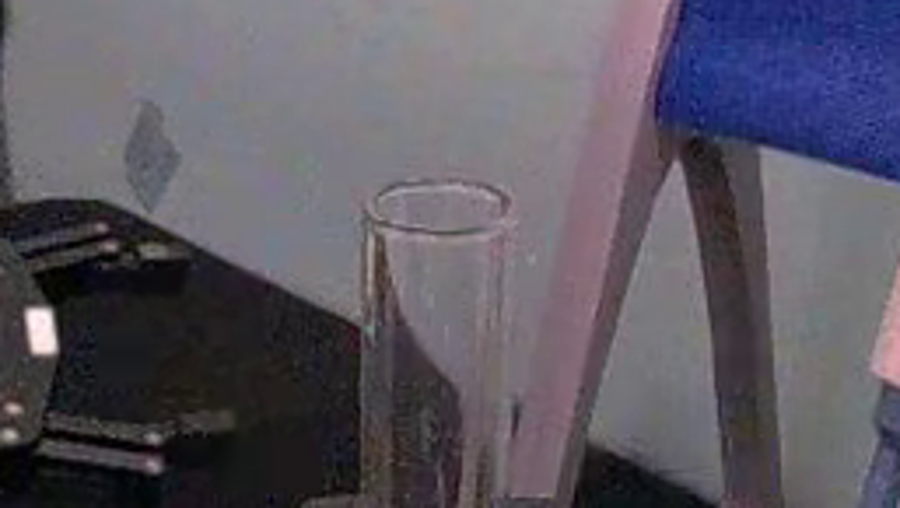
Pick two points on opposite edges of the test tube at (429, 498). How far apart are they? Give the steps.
Actual span ≈ 1.3 cm
Edges: (366, 498), (495, 500)
Span in the image = √((495 - 366)² + (500 - 498)²) = 129 px
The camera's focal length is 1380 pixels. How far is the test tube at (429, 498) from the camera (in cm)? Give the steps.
Depth = focal length · actual span / span in the image = 1380 · 1.3 / 129 = 13.9 cm
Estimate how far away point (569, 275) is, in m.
0.44
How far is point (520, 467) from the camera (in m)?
0.45
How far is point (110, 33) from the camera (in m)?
0.93
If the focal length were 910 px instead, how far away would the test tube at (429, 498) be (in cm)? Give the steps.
Depth = focal length · actual span / span in the image = 910 · 1.3 / 129 = 9.2 cm
